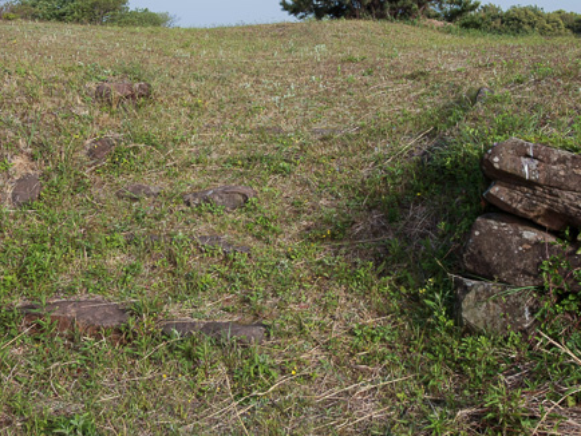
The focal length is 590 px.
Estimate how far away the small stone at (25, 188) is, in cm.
529.7
